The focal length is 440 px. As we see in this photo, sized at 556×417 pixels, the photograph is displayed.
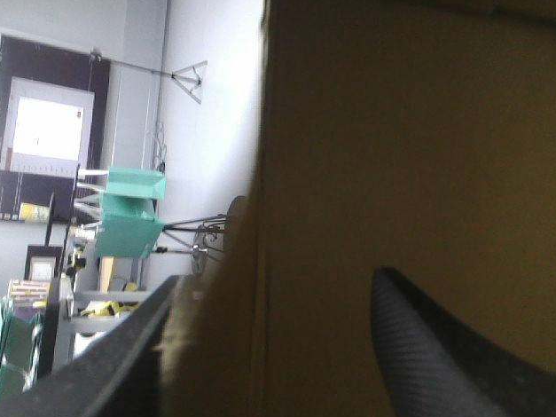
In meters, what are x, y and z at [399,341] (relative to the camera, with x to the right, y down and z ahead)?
(0.026, 0.028, 0.096)

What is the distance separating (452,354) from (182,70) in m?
4.618

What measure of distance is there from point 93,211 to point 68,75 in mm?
2822

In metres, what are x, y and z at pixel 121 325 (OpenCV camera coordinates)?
(-0.032, 0.024, 0.091)

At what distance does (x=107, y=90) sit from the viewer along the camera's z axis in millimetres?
4748

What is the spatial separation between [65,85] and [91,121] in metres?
0.443

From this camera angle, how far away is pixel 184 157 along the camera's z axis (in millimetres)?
3994

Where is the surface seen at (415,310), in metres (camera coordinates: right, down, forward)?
(0.028, 0.021, 0.093)

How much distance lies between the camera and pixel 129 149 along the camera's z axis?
15.914 feet

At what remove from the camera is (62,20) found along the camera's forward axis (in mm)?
4526

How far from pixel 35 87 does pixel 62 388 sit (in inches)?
208.10

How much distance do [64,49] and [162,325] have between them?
526.8 centimetres

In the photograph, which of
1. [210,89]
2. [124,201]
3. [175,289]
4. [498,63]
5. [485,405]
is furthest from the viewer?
[210,89]

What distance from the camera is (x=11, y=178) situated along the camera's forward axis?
14.808 feet

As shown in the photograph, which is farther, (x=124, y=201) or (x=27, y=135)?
(x=27, y=135)

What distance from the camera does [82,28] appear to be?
180.72 inches

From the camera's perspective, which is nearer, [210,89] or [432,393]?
[432,393]

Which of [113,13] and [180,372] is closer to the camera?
[180,372]

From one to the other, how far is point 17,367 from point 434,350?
5.942ft

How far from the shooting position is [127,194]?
7.900 feet

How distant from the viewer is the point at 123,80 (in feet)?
15.719

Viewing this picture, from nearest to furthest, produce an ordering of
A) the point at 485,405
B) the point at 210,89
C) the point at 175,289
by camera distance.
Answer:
the point at 485,405 → the point at 175,289 → the point at 210,89

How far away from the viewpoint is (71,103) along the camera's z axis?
466.7 cm
